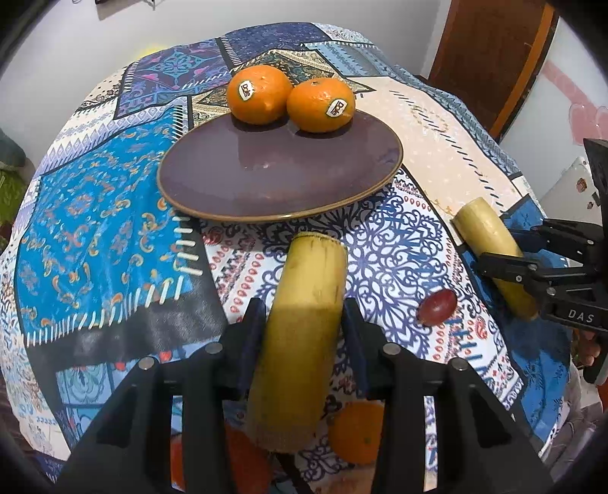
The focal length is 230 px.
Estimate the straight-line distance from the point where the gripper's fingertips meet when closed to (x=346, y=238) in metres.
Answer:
0.05

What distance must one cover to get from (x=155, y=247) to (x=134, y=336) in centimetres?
6.0

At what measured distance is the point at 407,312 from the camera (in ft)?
0.41

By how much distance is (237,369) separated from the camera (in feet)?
0.22

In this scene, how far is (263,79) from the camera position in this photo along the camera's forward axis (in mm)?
175

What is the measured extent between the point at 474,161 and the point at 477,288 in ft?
0.52

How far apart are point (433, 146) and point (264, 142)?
0.17m

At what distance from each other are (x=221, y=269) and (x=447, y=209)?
0.18 m

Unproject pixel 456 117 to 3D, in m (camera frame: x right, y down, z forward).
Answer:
(0.215, -0.180, 0.243)

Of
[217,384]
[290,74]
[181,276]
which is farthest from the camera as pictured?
[290,74]

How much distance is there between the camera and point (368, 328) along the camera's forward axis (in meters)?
0.09

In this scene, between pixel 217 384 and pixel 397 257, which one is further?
pixel 397 257

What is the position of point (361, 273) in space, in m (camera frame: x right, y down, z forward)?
(0.034, 0.017, 0.137)

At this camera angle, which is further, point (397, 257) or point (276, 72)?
point (276, 72)

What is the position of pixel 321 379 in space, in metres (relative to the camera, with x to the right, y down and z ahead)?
(0.008, 0.062, 0.095)

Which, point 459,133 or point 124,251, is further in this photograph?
point 459,133

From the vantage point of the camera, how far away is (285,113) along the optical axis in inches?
7.93

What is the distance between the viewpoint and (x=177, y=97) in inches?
10.06

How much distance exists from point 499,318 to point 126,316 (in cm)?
26.1

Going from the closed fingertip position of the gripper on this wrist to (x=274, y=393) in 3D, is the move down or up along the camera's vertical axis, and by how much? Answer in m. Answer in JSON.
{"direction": "down", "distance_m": 0.030}

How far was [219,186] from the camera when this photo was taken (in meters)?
0.15

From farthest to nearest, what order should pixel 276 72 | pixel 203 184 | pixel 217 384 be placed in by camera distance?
pixel 276 72
pixel 203 184
pixel 217 384

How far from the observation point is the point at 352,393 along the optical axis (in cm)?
10.4

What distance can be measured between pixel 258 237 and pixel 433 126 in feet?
0.80

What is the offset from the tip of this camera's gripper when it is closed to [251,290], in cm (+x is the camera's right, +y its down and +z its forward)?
(-3.0, -0.9, -0.2)

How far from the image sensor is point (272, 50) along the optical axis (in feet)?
0.94

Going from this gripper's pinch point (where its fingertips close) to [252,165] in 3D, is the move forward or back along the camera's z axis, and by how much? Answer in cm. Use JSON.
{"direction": "forward", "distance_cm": 3.8}
